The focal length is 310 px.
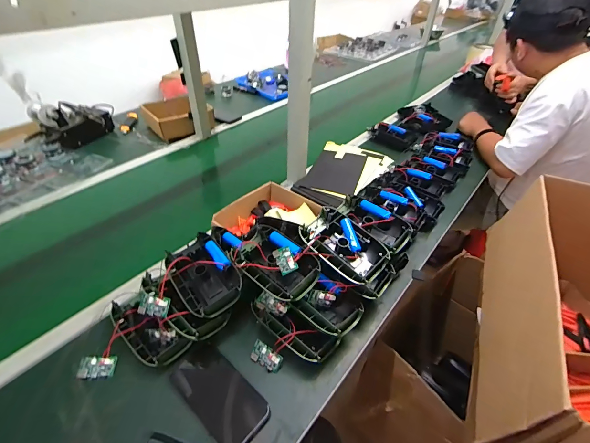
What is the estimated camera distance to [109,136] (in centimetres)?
114.1

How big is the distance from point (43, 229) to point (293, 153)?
697 millimetres

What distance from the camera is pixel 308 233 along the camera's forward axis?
22.99 inches

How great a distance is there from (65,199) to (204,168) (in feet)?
1.438

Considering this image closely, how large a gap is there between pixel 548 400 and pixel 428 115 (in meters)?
1.055

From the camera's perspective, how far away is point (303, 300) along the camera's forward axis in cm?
52.5

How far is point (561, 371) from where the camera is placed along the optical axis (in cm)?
38.3

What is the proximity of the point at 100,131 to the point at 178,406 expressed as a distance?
1.014 meters

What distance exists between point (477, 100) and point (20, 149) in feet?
5.926

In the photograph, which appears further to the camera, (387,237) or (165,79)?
(165,79)

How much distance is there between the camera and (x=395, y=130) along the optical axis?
110.0cm

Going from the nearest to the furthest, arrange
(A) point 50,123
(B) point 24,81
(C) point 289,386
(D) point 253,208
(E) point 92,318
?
(C) point 289,386
(E) point 92,318
(D) point 253,208
(A) point 50,123
(B) point 24,81

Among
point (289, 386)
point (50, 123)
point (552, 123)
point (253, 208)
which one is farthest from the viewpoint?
point (50, 123)

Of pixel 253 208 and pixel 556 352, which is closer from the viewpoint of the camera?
pixel 556 352

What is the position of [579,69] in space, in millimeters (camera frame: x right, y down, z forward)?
(766, -410, 848)

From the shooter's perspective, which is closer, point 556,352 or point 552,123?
point 556,352

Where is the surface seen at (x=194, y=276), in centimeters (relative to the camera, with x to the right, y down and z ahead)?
(-17.9, 9.7, 55.7)

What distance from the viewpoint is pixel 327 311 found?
0.551 meters

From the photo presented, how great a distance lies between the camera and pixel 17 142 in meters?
1.022

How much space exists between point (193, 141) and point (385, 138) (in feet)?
2.213

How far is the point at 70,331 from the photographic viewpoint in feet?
1.826

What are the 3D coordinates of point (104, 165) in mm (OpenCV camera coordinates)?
(-583, -172, 965)

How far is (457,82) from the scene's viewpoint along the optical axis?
1555mm
